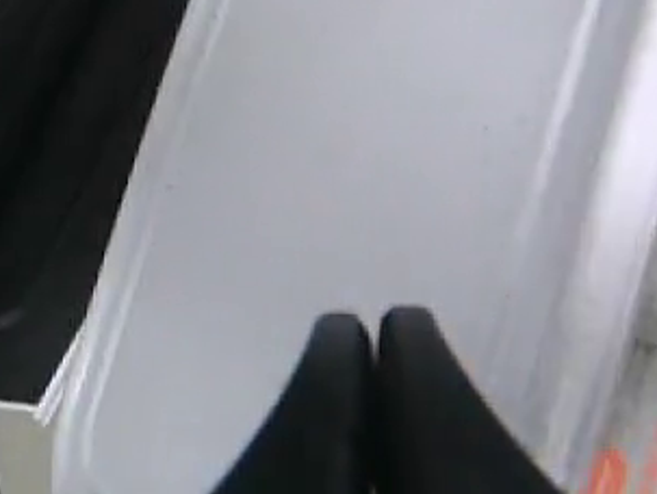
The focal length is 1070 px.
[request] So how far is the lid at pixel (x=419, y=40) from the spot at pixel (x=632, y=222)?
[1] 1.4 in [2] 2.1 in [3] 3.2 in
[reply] [2] 2.1 in
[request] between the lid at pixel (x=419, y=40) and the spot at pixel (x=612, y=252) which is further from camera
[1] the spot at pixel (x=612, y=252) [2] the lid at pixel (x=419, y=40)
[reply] [2] the lid at pixel (x=419, y=40)
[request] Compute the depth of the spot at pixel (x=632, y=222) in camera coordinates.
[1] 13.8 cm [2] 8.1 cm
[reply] [1] 13.8 cm
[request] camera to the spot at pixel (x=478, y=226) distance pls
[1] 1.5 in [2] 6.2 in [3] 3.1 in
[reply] [2] 6.2 in
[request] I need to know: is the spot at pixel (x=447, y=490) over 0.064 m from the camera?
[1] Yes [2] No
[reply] [1] Yes
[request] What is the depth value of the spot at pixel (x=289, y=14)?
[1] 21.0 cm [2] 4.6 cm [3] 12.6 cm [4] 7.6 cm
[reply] [1] 21.0 cm
